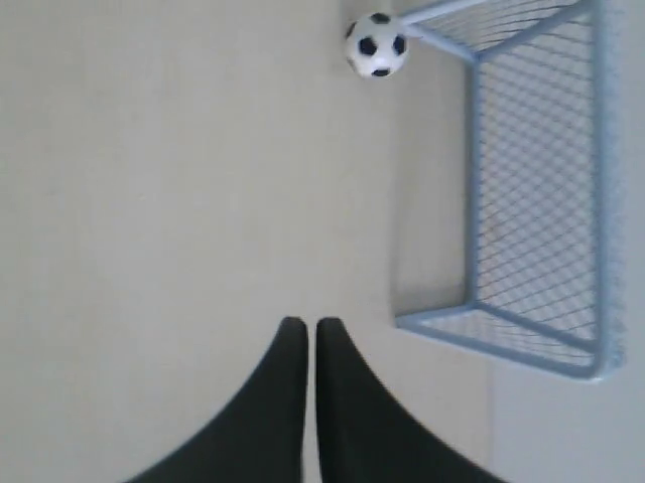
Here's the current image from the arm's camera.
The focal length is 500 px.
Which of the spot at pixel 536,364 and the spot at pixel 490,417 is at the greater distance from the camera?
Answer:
The spot at pixel 490,417 is the farther one.
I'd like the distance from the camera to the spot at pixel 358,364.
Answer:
Roughly 9.3 centimeters from the viewpoint.
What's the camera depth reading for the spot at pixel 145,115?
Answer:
21.9 centimeters, roughly.
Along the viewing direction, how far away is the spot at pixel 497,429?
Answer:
Approximately 41.0 centimeters.
